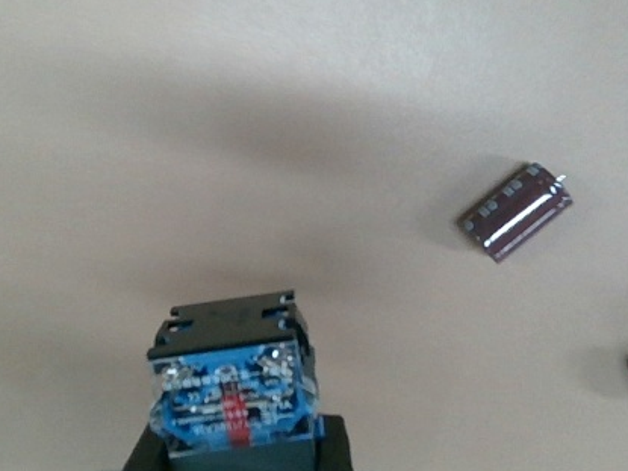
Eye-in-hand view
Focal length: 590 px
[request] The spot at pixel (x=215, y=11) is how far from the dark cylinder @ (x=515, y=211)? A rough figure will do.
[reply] 0.19 meters
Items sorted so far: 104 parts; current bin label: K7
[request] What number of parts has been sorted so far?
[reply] A total of 104 parts has been sorted so far.
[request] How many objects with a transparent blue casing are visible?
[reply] There is one object with a transparent blue casing.
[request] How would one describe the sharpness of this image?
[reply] Somewhat soft and grainy.
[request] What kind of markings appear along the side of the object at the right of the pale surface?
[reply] A row of light-coloured printed characters runs along its side.
